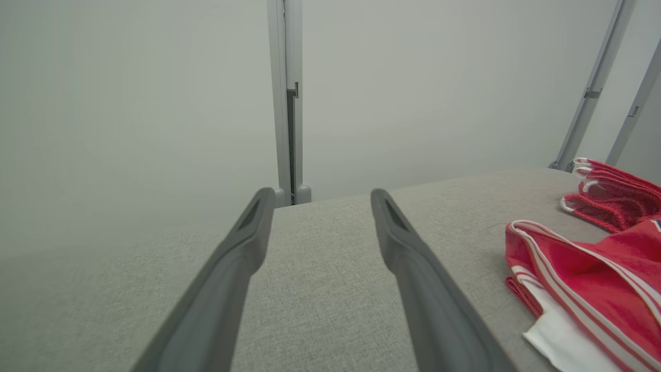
How far from the camera would you say point column 191, row 112 is? Answer in a sentence.
The distance from the camera to point column 191, row 112 is 528 millimetres.

Guess how far point column 172, row 268 is from the lens. Answer in a sentence.
From the look of it, point column 172, row 268 is 249 millimetres from the camera.

Order point column 466, row 258 and point column 431, row 298 by distance to the camera: which is closest? Answer in a sentence.
Of point column 466, row 258 and point column 431, row 298, the shallower in depth is point column 431, row 298.

What depth does the camera see point column 536, row 328 at? Answer in a sentence.
The image puts point column 536, row 328 at a depth of 180 millimetres.

Checking: how far is point column 452, row 30 from my camera right now? Answer in a sentence.
The camera is separated from point column 452, row 30 by 626 millimetres.

Estimate the camera's range to point column 580, row 301. Answer in a sentence.
Point column 580, row 301 is at a depth of 178 millimetres.

